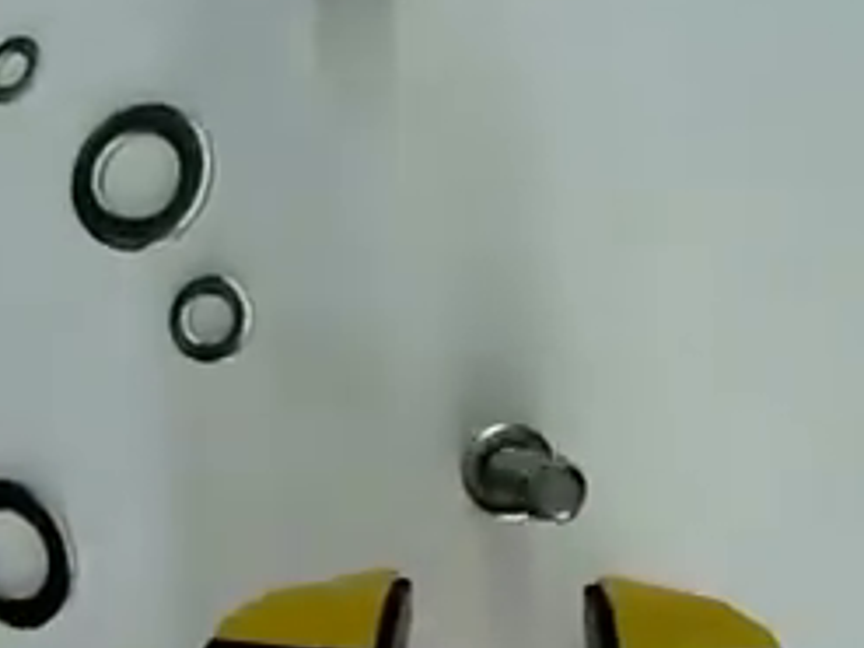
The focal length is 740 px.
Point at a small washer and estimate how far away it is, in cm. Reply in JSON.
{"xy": [208, 288], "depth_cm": 15.2}
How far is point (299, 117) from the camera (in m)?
0.163
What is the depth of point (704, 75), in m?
0.172
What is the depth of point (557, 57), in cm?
17.0
